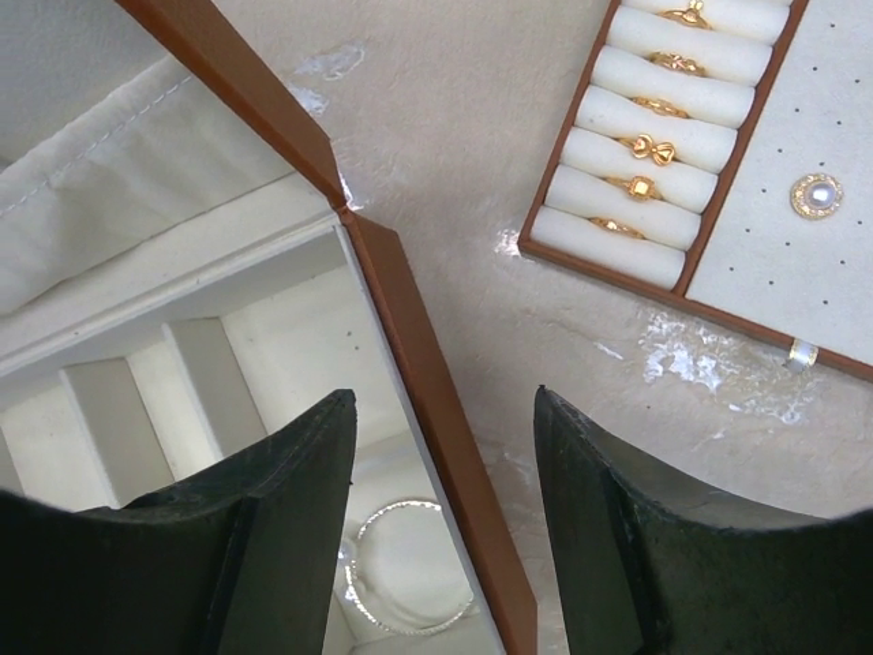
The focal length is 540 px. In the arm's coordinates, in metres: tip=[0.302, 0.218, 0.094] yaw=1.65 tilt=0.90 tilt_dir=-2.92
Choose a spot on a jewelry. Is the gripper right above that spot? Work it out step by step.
Jewelry: at (816, 194)
Going straight down, the gripper lands at: (479, 379)
Gap right in the picture ~ 0.120 m
Gap up in the picture ~ 0.066 m
Picture right, in the arm's axes = (cos(yaw), sin(yaw)) = (cos(1.65), sin(1.65)) = (-0.079, 0.997)
Picture up, in the arm's axes = (-sin(yaw), cos(yaw)) = (-0.997, -0.079)
Move = gap right * picture right + gap up * picture up = 0.120 * (-0.079, 0.997) + 0.066 * (-0.997, -0.079) = (-0.075, 0.114) m
Target = tip + move = (0.302, 0.218) + (-0.075, 0.114) = (0.227, 0.332) m
Distance to move = sqrt((-0.075)**2 + 0.114**2) = 0.136 m
Lined up (within 0.02 m)? 0.136 >= 0.02, so no
